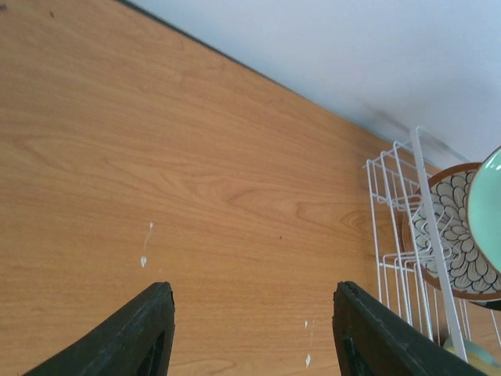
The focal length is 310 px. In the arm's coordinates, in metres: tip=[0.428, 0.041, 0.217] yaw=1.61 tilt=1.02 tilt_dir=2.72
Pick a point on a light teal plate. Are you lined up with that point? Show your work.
Light teal plate: pixel (484, 197)
Where the gripper would land if lowered vertically: (106, 319)
Offset right in the picture ≈ 0.370 m
Offset up in the picture ≈ 0.137 m
Picture right, in the arm's axes = (cos(yaw), sin(yaw)) = (cos(1.61), sin(1.61)) = (-0.039, 0.999)
Picture up, in the arm's axes = (-sin(yaw), cos(yaw)) = (-0.999, -0.039)
Move = offset right · picture right + offset up · picture up = 0.370 · (-0.039, 0.999) + 0.137 · (-0.999, -0.039) = (-0.151, 0.364) m
Goal = tip + move = (0.428, 0.041) + (-0.151, 0.364) = (0.277, 0.405) m
Distance to move = √((-0.151)² + 0.364²) = 0.394 m
Lined up (within 0.02 m)? 0.394 ≥ 0.02, so no
